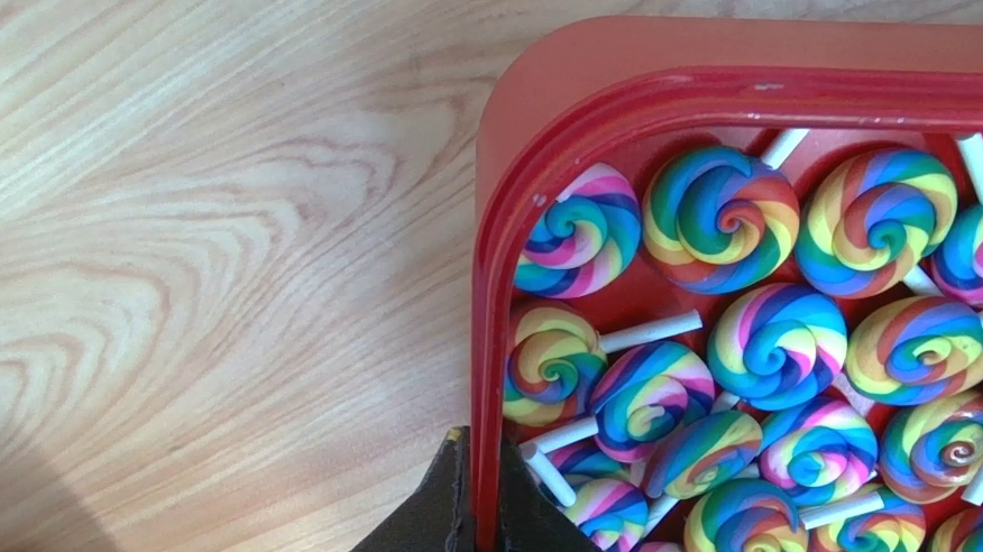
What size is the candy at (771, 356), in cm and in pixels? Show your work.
Actual size ≈ 2.5 cm
Edges: (744, 399), (815, 291)
Apparent size = sqrt((815 - 744)^2 + (399 - 291)^2) = 129 px
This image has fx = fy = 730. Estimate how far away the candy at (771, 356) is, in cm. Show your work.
Distance from the camera = focal length * actual size / apparent size = 730 * 2.5 / 129 = 14.1 cm
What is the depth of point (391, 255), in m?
0.19
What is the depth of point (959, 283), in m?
0.14
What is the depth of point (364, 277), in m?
0.19
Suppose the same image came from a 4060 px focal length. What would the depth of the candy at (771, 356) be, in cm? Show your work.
Distance from the camera = focal length * actual size / apparent size = 4060 * 2.5 / 129 = 78.7 cm
